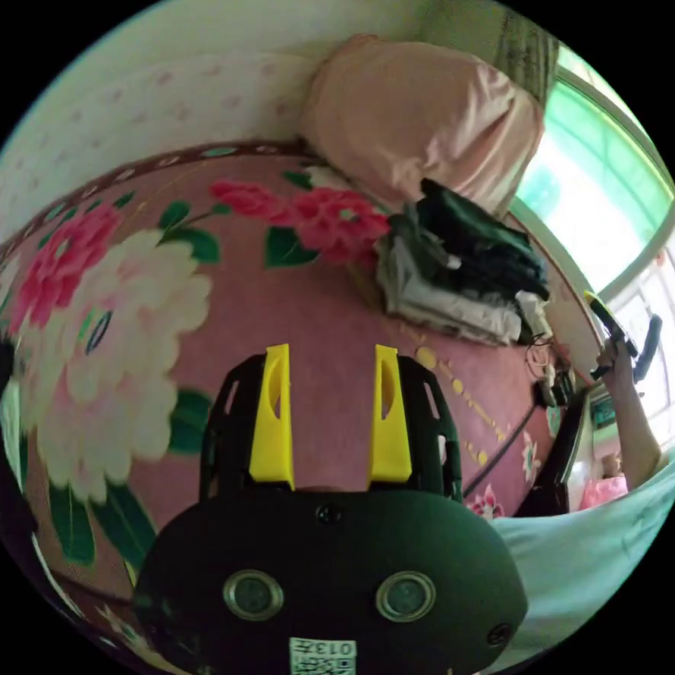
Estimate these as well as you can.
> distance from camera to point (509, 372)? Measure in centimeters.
46.9 cm
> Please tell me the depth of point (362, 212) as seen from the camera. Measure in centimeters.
62.6 cm
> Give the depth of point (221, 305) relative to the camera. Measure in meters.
0.337 m
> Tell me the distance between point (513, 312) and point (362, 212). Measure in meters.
0.526 m
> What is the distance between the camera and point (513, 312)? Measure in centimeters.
41.6 cm
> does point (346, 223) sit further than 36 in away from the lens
no
